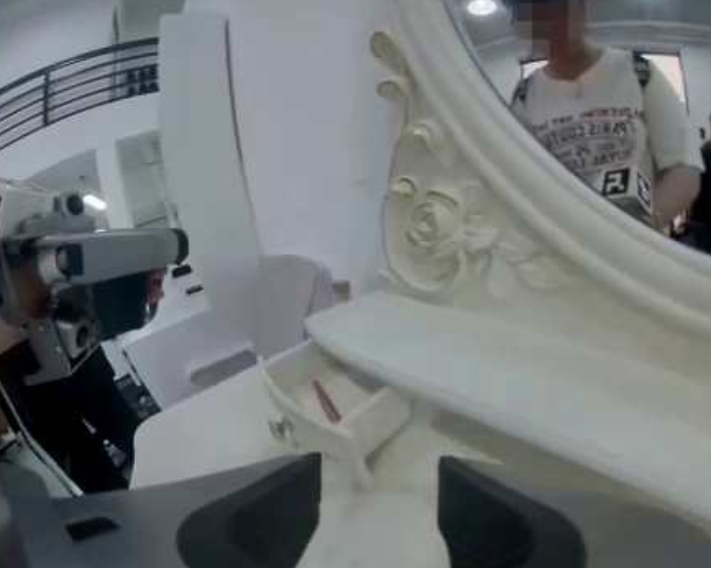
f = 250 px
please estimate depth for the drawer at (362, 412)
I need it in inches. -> Roughly 6.8 in.
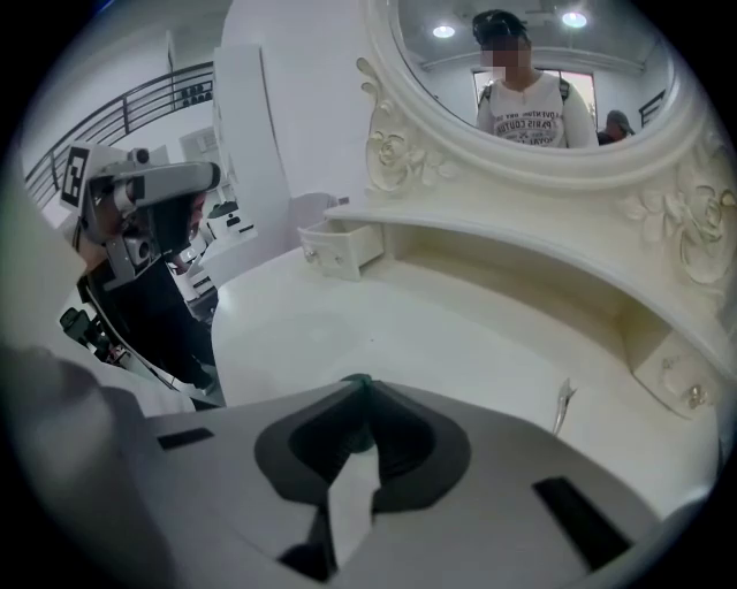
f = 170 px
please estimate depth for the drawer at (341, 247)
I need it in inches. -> Roughly 9.7 in.
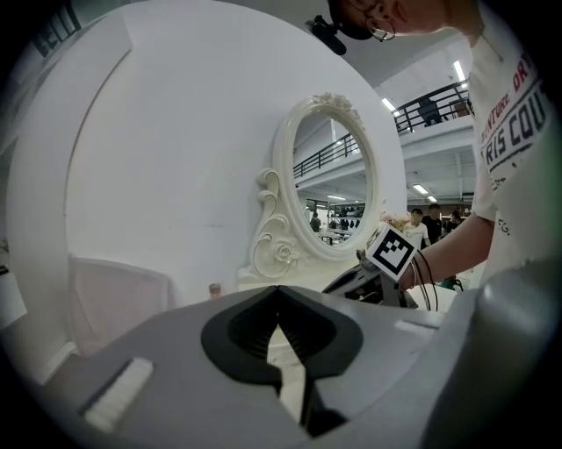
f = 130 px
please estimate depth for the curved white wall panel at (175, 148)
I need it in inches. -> Roughly 11.6 in.
